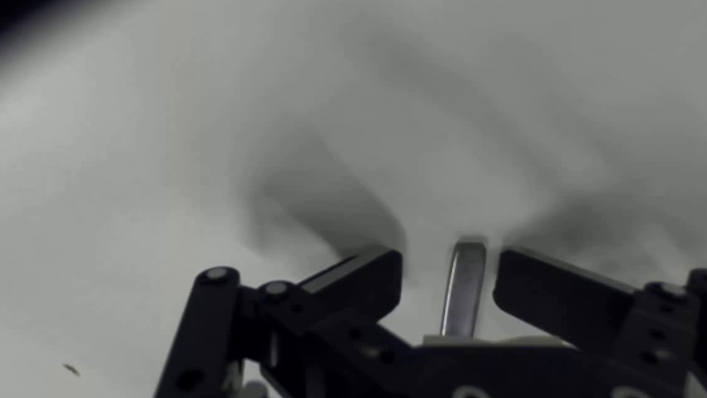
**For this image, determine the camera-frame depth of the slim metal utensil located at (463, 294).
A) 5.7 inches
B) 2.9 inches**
A

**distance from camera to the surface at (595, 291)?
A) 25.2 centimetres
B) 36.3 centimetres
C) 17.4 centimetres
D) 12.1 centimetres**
D

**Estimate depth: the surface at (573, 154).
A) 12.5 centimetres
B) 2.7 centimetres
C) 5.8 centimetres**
A

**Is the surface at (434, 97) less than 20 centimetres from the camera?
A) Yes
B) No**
A

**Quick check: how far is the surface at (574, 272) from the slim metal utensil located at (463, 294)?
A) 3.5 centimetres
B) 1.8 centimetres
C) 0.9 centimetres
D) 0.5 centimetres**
A

